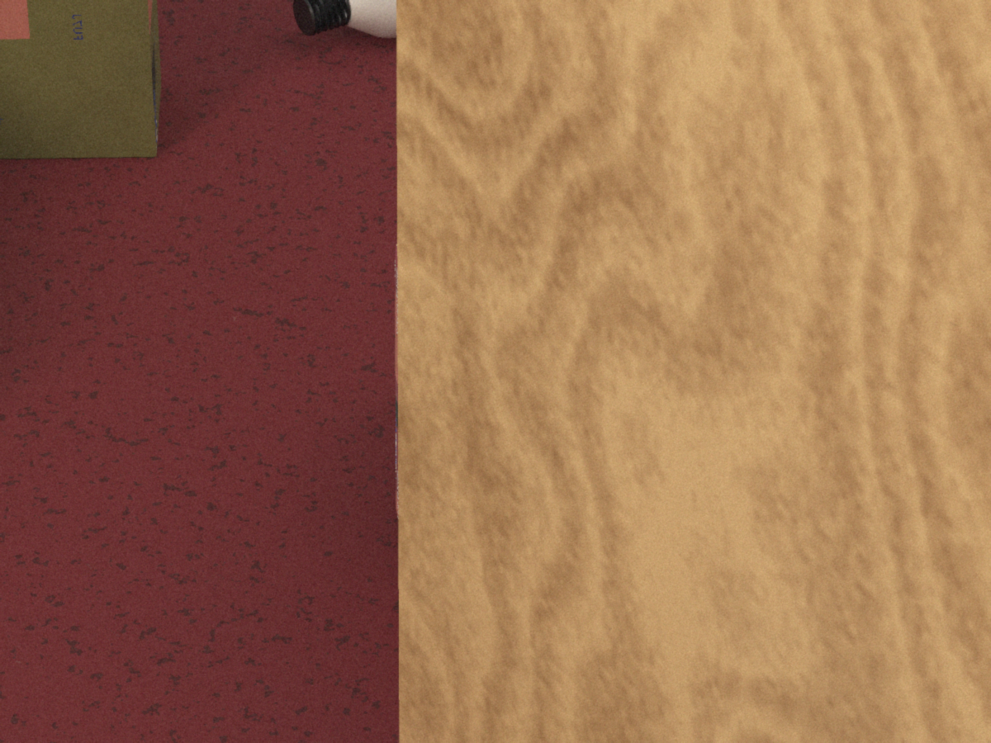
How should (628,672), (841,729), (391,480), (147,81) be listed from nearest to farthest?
(841,729), (628,672), (391,480), (147,81)

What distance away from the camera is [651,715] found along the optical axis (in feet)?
1.837

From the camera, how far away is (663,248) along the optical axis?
506 mm

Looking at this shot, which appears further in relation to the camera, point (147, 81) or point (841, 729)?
point (147, 81)

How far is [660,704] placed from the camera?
55.6 cm

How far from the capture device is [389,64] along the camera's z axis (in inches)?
35.97

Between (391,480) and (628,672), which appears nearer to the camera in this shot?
(628,672)

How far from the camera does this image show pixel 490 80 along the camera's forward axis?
53.5 cm

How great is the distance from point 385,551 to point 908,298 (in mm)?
309

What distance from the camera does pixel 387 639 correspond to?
2.377 feet

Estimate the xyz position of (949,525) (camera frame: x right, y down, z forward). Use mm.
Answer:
(63, 22, 464)

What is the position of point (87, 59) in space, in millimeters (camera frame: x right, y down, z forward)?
(-105, -80, 855)

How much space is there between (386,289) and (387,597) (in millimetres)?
117

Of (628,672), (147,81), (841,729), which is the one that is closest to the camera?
(841,729)

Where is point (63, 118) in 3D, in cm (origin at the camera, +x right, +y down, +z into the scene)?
(-11.3, -6.6, 86.5)

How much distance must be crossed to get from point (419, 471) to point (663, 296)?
0.108 m

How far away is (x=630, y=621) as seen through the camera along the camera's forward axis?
1.822 feet

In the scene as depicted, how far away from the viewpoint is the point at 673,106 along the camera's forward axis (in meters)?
0.490

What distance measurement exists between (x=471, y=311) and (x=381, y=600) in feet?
0.588

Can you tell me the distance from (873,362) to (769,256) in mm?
25

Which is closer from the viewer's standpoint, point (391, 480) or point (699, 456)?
point (699, 456)

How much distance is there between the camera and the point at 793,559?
50.3 cm

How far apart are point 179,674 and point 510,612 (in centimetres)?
14.2
